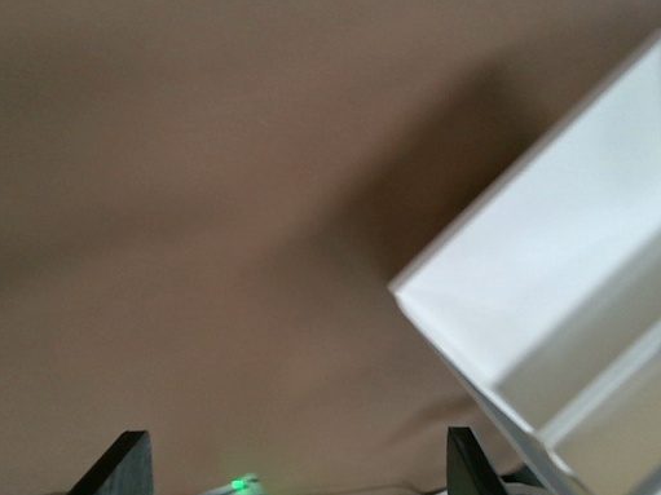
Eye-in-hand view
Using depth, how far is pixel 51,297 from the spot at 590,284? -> 0.456 m
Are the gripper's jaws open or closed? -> The jaws are open, with a wide gap between them.
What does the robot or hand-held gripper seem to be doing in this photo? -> It seems to be moving near a white, box-like object, though the exact task isn't clear.
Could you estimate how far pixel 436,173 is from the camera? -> 0.495 m
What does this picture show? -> A blurry view of a plain brown surface with a white, open box-like object on the right, two dark gripper tips at the bottom edge and a small green light between them.
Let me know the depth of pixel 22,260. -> 0.398 m
